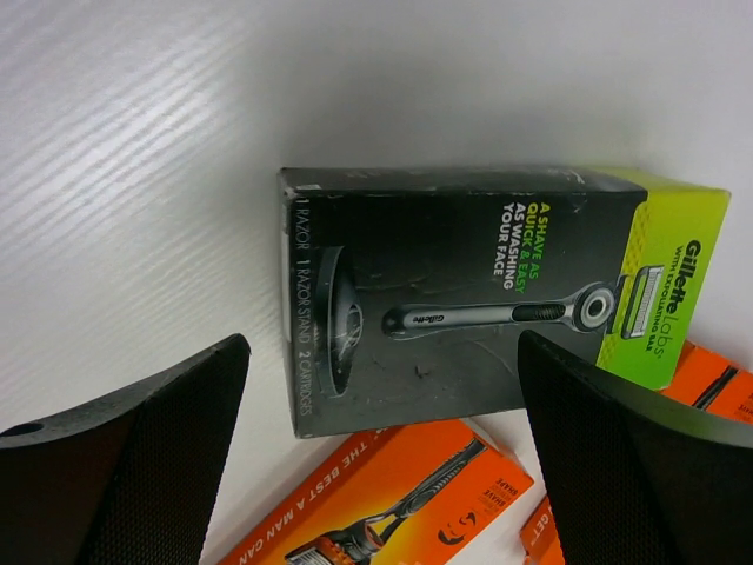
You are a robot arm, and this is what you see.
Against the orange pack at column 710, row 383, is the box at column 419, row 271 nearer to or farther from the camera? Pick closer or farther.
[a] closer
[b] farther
[a]
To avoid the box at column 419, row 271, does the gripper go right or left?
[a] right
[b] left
[b]
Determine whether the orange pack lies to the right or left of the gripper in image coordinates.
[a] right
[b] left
[a]
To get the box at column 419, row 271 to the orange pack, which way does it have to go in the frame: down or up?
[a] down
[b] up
[a]
